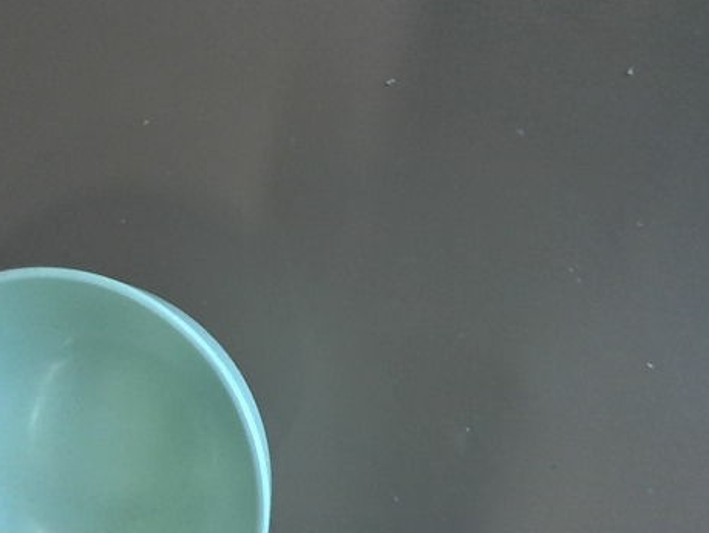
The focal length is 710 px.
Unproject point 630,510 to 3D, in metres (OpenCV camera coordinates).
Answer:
(0.096, 0.085, 0.249)

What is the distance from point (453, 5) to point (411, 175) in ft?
0.203

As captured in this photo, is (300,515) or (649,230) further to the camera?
(300,515)

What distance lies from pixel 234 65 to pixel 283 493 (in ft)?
0.515

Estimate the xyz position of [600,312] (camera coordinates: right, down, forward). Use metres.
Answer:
(0.086, 0.016, 0.247)

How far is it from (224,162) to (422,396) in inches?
4.36

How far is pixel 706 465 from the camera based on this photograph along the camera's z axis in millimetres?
245

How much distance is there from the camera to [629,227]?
24.4 cm

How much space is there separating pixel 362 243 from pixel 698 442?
135 millimetres

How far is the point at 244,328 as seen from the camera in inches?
10.40

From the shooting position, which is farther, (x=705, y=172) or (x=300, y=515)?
(x=300, y=515)

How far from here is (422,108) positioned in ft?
0.824

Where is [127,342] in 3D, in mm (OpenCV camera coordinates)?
(-82, 27, 263)

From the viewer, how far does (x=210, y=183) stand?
26.3 centimetres

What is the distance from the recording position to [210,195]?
0.863ft

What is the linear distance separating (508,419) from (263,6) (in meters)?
0.172

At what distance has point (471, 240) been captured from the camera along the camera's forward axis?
251 mm

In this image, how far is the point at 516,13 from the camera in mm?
245

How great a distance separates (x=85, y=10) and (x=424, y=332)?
173 mm

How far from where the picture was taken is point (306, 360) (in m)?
0.262
